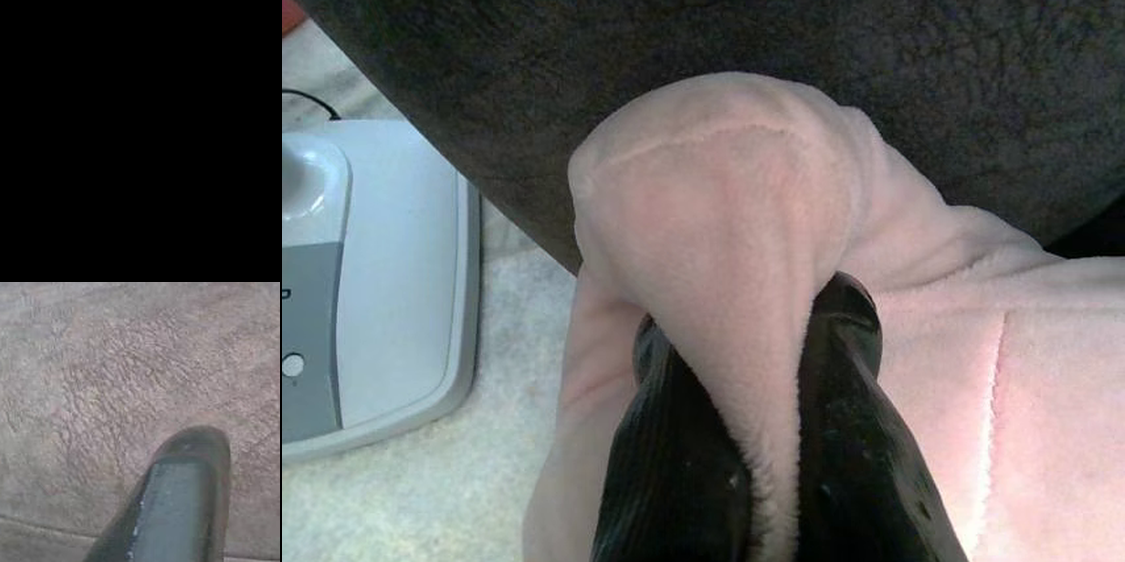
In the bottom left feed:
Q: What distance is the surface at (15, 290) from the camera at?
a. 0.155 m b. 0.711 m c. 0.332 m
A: c.
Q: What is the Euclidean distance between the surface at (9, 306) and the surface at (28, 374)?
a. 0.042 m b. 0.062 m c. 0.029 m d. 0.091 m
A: b.
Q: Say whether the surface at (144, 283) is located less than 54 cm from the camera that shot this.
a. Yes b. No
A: a.
